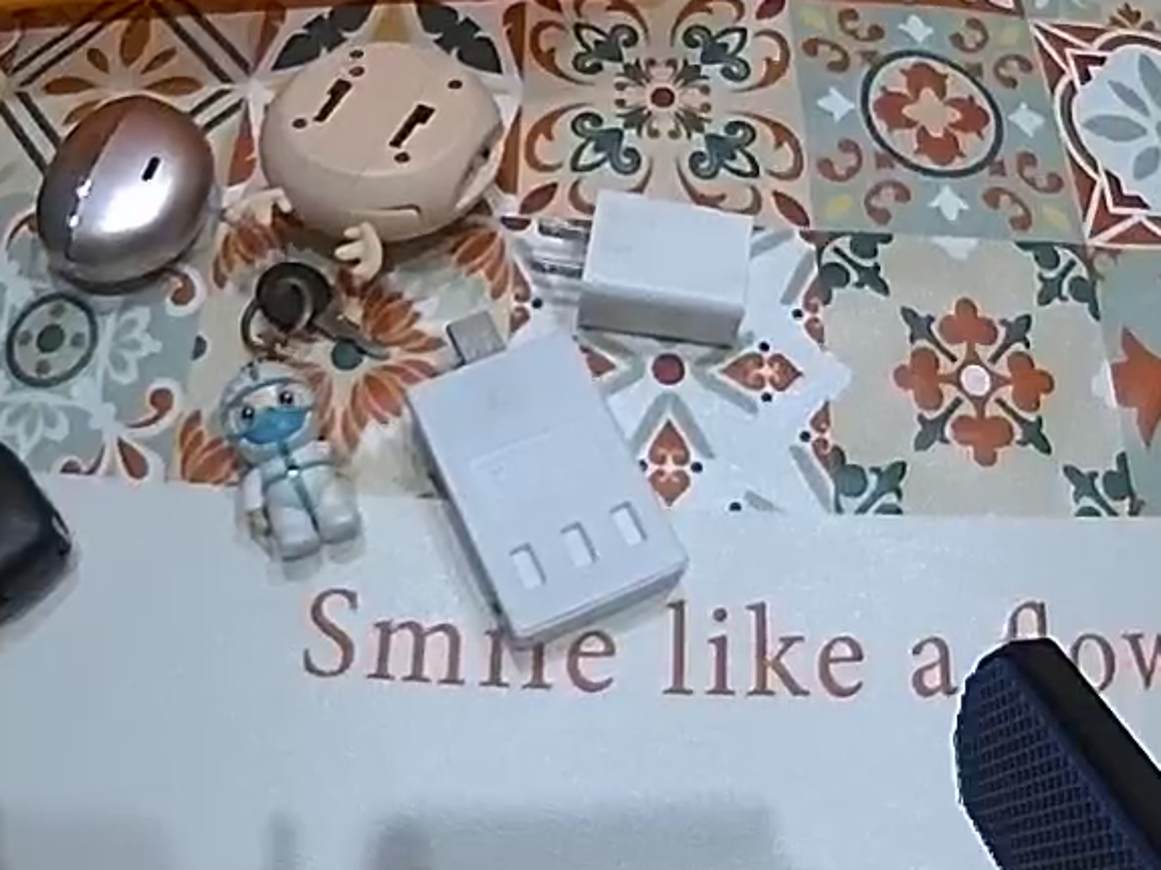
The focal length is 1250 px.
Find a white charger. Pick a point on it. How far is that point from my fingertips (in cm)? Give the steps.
Where the fingertips would meet: at (458, 648), depth ≈ 12.9 cm
White charger: at (525, 449), depth ≈ 32.2 cm
Ahead = object depth - fingertip depth = 32.2 - 12.9 = 19.3 cm
Right of the fingertips ≈ 1.9 cm
Down from the fingertips ≈ 0.1 cm
Total distance = √(ahead² + right² + down²) = √(19.3² + 1.9² + 0.1²) = 19.4 cm
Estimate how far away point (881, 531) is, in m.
0.321
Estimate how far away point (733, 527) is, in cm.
32.5
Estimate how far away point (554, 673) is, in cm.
30.8
